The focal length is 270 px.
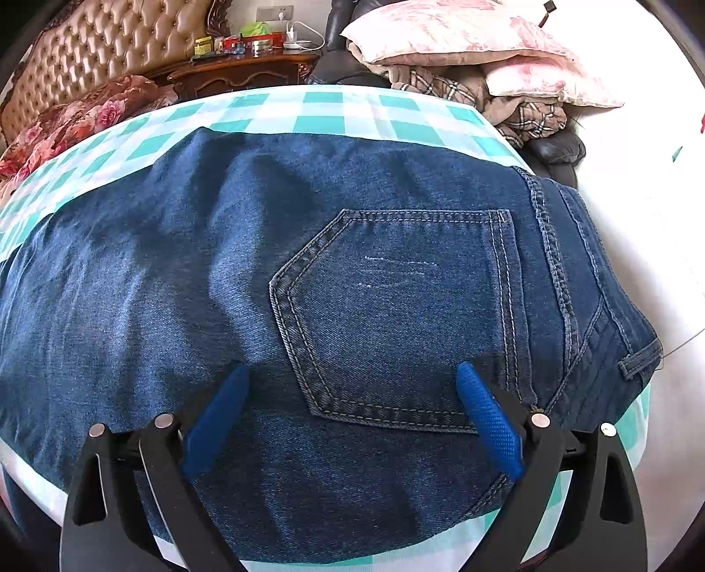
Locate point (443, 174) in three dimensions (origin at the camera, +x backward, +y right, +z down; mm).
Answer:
(-160, 59, -77)

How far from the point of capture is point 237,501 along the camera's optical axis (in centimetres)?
7.7

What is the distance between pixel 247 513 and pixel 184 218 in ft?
0.562

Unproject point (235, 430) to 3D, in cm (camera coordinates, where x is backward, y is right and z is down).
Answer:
(-9.4, -4.9, 5.7)

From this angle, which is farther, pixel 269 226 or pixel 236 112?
pixel 236 112

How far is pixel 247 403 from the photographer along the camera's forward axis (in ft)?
0.334

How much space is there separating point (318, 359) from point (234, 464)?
0.194 ft

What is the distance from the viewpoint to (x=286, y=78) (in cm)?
73.2

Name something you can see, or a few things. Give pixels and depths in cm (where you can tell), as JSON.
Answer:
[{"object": "teal-and-white checked cloth", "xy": [308, 110], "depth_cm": 28.1}, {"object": "tufted headboard", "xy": [88, 48]}, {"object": "back pocket", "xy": [396, 317], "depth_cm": 12.2}, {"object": "pants", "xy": [308, 286], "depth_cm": 12.9}, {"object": "red floral bedcover", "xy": [66, 128]}, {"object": "dark wooden nightstand", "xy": [247, 74], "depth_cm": 68.0}]

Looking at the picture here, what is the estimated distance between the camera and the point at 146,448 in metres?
0.051

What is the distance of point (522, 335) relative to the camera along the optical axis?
116mm

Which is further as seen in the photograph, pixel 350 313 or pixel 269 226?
pixel 269 226

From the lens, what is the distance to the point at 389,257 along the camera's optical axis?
138 mm

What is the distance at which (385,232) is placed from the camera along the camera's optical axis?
0.145 m

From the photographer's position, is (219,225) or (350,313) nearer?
(350,313)

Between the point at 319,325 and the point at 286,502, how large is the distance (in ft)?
0.258

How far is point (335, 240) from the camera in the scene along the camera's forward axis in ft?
0.473

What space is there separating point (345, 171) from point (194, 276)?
113 mm
